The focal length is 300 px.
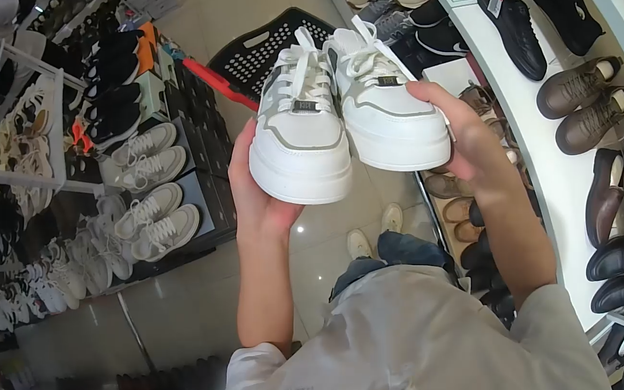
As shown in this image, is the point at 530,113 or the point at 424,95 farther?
the point at 530,113

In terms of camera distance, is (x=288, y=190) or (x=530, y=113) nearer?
(x=288, y=190)

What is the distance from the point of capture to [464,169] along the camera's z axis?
0.272 meters

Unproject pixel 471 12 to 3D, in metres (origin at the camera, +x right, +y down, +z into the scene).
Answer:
(0.400, -0.469, 0.571)

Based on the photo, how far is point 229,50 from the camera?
960 mm

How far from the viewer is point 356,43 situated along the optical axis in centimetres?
30.3

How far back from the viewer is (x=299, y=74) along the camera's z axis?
0.287 m

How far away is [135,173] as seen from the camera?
85.5 cm

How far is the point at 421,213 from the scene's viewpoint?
137.7 centimetres

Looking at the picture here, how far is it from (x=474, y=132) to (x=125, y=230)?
0.952m

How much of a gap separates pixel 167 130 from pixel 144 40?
442 mm

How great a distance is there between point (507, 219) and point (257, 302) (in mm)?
312

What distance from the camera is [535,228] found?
0.870 feet

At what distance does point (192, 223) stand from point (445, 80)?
964mm

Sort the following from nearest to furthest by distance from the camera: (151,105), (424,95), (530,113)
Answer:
(424,95)
(530,113)
(151,105)

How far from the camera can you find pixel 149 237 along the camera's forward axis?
0.812 m

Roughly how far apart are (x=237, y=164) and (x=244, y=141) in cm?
2.5

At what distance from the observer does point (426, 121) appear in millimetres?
234

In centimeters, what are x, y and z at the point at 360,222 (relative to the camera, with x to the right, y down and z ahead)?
(23.6, 13.3, 143.4)

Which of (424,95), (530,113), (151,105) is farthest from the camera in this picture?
(151,105)

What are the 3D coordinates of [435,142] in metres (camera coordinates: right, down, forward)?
(0.106, -0.046, 0.239)

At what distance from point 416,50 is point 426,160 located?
1006 millimetres
